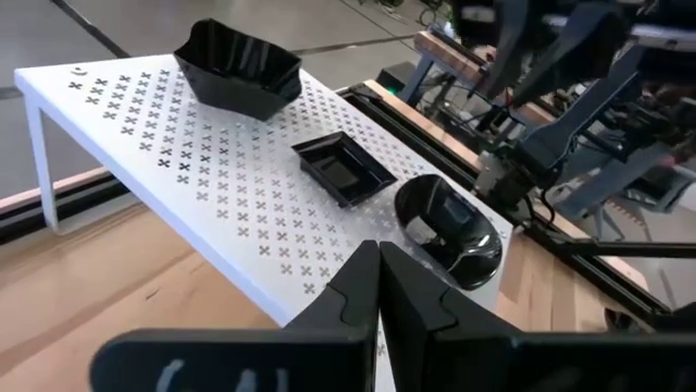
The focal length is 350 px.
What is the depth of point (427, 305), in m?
0.067
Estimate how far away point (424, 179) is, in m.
0.271
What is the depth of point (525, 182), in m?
0.638
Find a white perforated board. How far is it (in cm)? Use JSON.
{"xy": [207, 162], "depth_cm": 21.8}
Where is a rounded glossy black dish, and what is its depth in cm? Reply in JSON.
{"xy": [443, 222], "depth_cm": 24.6}
